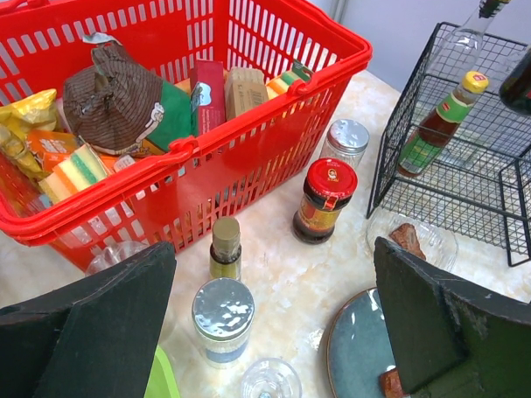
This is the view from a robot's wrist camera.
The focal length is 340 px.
If I poke the left side of the silver-lidded jar at (224, 302), as seen in the image, does it move closer to the red-lidded jar at (331, 181)? yes
If the robot collected items in top-down order as shown in the photo, which of the small bottle at (226, 249) or the red-lidded jar at (331, 181) would be collected earlier? the red-lidded jar
If an outpainting tool extended the scene outward past the red-lidded jar at (331, 181), away from the small bottle at (226, 249), which border would grow, left or right? right
With a dark bar growing down from the image's top, would the small bottle at (226, 249) stay uncovered longer than the red-lidded jar at (331, 181)? yes
